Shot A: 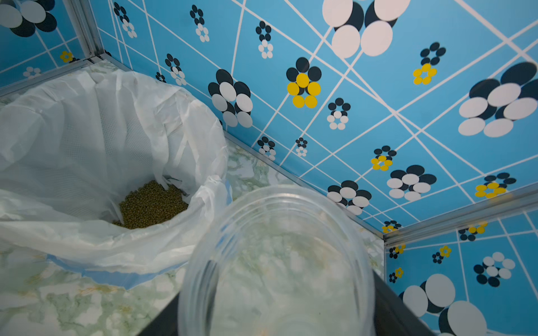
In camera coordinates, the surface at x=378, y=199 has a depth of 63.8 cm.
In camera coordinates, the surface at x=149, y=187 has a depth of 46.7 cm.
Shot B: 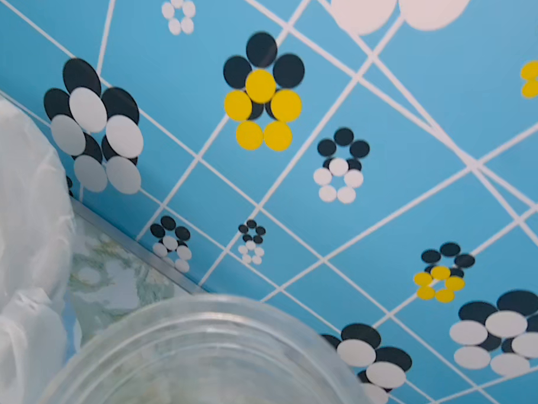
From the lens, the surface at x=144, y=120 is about 49.5 cm away.
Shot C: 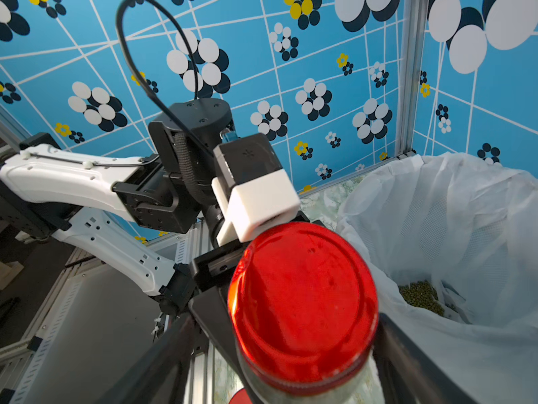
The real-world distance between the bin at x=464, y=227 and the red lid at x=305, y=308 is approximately 38.5 cm.
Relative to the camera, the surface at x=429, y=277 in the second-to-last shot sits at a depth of 52.7 cm.
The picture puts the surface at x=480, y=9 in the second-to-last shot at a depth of 38.1 cm.
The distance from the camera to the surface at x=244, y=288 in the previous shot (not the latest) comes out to 60.2 cm.
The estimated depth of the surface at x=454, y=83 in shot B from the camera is 41.3 cm.
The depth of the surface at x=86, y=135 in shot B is 52.2 cm.
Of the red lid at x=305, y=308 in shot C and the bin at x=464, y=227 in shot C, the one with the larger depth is the bin.
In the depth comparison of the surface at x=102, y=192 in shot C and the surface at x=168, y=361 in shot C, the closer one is the surface at x=168, y=361 in shot C.
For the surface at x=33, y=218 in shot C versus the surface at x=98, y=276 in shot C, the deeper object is the surface at x=98, y=276 in shot C.
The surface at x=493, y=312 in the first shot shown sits 41.3 cm from the camera.
